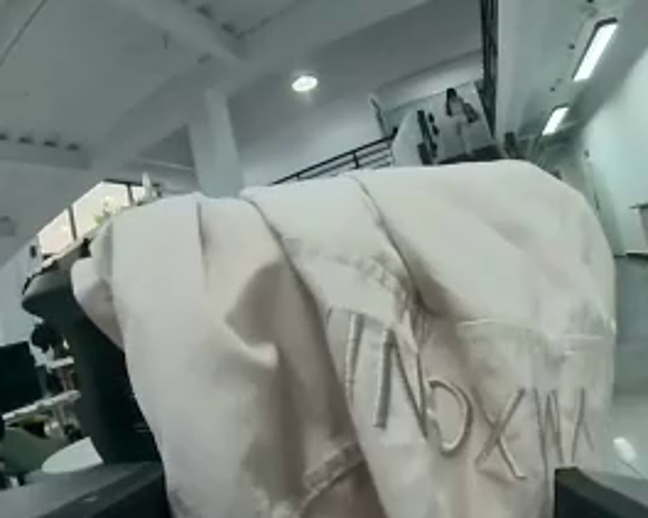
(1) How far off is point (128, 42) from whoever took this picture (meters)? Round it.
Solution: Roughly 2.17 meters.
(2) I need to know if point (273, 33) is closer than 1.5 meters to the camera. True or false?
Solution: False.
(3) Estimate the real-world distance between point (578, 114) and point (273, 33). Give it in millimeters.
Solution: Roughly 4223 millimeters.
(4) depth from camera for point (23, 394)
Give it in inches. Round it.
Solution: Roughly 93 inches.
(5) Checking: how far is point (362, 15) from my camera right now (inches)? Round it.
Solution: Roughly 85 inches.
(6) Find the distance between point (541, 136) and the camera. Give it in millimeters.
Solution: Roughly 4638 millimeters.
